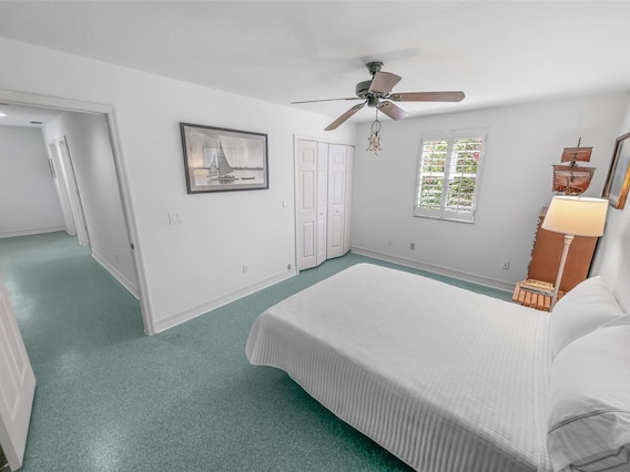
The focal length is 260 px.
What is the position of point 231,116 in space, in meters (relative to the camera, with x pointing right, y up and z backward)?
(-0.89, 1.28, -2.88)

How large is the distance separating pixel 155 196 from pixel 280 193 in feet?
4.87

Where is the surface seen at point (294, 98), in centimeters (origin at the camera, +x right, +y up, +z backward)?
(-22, 153, -294)

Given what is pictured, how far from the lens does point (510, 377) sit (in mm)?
1278

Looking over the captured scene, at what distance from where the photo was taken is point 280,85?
2521mm

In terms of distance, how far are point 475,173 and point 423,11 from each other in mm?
2717

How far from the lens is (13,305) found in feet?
10.5

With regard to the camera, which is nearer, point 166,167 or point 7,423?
point 7,423

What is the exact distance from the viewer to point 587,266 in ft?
8.06

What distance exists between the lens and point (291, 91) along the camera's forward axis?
2.69 m

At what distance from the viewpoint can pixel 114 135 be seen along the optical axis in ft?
7.21

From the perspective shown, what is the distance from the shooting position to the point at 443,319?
1772 mm

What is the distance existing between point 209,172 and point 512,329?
2935 millimetres

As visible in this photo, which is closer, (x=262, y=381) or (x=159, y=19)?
(x=159, y=19)

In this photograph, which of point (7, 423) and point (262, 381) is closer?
point (7, 423)

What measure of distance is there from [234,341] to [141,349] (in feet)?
2.62

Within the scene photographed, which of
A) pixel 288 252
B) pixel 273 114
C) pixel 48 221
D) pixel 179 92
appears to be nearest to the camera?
pixel 179 92

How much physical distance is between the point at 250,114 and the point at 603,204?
10.6ft

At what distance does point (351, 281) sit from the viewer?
2.35m

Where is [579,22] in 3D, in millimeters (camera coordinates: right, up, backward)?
(1388, 1118, -1321)

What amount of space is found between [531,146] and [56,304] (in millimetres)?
5891

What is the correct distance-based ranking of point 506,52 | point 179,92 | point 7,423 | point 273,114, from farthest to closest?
point 273,114, point 179,92, point 506,52, point 7,423

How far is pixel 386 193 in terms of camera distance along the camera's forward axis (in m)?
4.36
